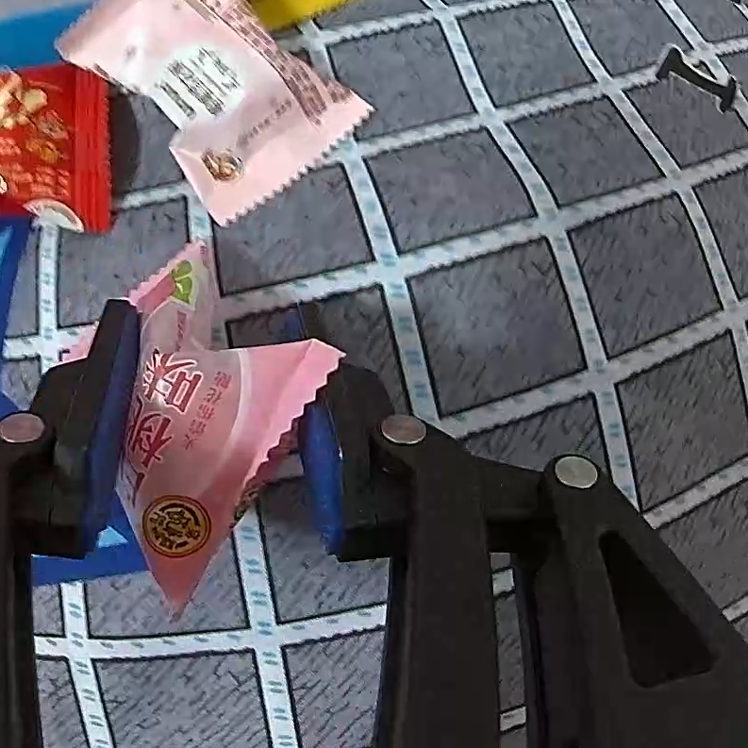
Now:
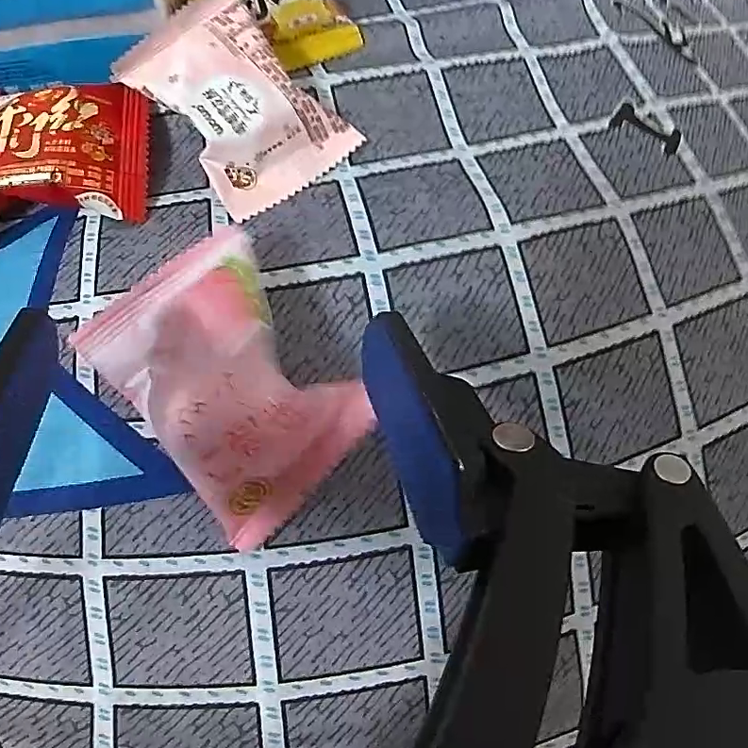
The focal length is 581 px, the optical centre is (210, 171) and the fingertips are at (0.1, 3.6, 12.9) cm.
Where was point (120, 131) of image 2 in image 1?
[73, 122]
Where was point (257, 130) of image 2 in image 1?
[238, 108]
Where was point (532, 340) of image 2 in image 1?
[590, 354]
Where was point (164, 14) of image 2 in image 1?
out of view
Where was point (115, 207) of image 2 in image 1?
[73, 215]
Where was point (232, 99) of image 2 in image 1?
[204, 72]
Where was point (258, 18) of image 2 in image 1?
out of view
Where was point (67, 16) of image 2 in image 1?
out of view
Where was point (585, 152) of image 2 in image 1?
[633, 111]
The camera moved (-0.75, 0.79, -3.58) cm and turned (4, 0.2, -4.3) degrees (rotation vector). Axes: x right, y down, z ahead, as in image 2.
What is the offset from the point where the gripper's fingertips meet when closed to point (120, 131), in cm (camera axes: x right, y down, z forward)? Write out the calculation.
Match in image 1: (73, 122)
Lens distortion: small
With the camera's turn undone = (73, 122) rotated by (-4, -0.2, 4.3) degrees = (74, 152)
Disparity in x = 74 - 120 = -46 px
Pixels from centre = 74 - 210 = -136 px
Depth = (focal length * move right - pixels from centre * move ahead) / disparity = (581 * (-0.75) - (-136) * (-3.58)) / (-46) = (-435.75 - 486.88) / (-46) = -922.63 / (-46) = 20.1 cm
Right of the camera = (x - centre x) * depth / focal length = (120 - 210) * 20.1 / 581 = -3.1 cm
Down from the camera = (y - centre y) * depth / focal length = (131 - 171) * 20.1 / 581 = -1.4 cm
Offset = (right, down, depth) - fingertips = (-3.1, -1.4, 20.1) - (0.1, 3.6, 12.9) = (-3.2, -5.0, 7.2) cm
Between the fingers? no
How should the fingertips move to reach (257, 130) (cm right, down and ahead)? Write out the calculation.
Match in image 1: (238, 108)
Lens distortion: small
With the camera's turn undone = (238, 108) rotated by (-4, -0.2, 4.3) degrees = (239, 151)
Disparity in y = 151 - 130 = 21 px
Pixels from centre = 151 - 171 = -20 px
Depth = (focal length * move down - pixels from centre * move ahead) / disparity = (581 * 0.79 - (-20) * (-3.58)) / 21 = (458.99 - 71.6) / 21 = 387.39 / 21 = 18.4 cm
Right of the camera = (x - centre x) * depth / focal length = (257 - 210) * 18.4 / 581 = 1.5 cm
Down from the camera = (y - centre y) * depth / focal length = (130 - 171) * 18.4 / 581 = -1.3 cm
Offset = (right, down, depth) - fingertips = (1.5, -1.3, 18.4) - (0.1, 3.6, 12.9) = (1.4, -4.9, 5.5) cm
Between the fingers? no
